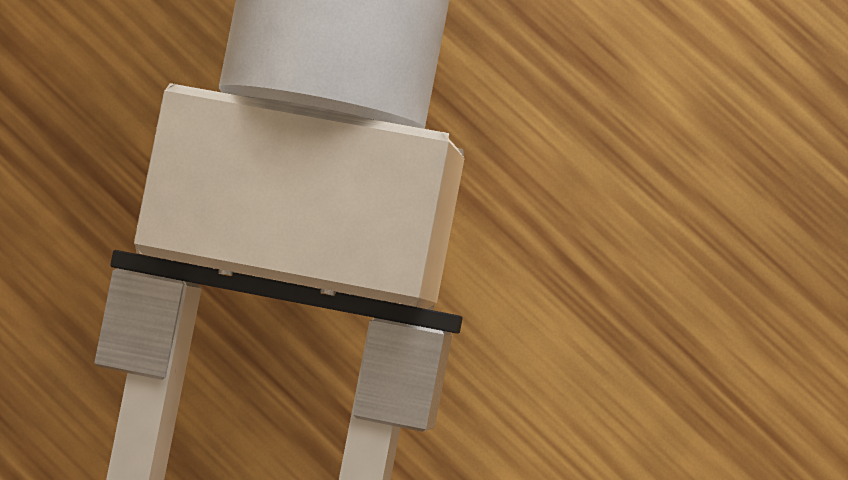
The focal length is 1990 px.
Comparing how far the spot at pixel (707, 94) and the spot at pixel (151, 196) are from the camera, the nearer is the spot at pixel (151, 196).
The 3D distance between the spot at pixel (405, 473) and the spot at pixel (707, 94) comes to 0.20 m.
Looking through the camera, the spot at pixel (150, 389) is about 0.65 m away.
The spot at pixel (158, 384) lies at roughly 0.65 m from the camera.
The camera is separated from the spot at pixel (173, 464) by 0.79 m.
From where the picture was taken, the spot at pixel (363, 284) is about 0.63 m away.
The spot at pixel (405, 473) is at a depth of 0.79 m.
